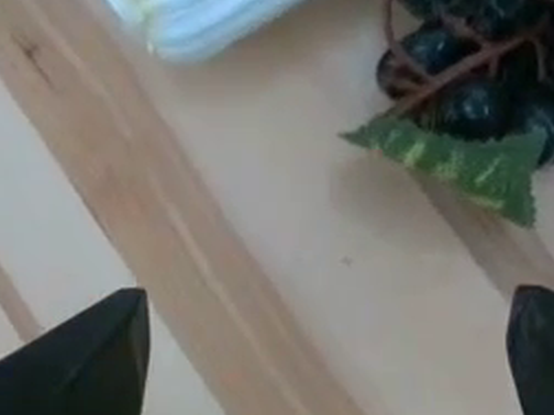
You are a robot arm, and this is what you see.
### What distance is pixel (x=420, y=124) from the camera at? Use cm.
I'd say 19 cm.

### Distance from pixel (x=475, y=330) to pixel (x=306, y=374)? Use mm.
About 52 mm, straight-line.

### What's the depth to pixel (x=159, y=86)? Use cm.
It's 23 cm away.

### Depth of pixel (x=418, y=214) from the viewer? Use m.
Around 0.22 m.

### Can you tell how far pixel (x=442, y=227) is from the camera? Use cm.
It's 22 cm away.

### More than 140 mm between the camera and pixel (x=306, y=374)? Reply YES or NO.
YES.

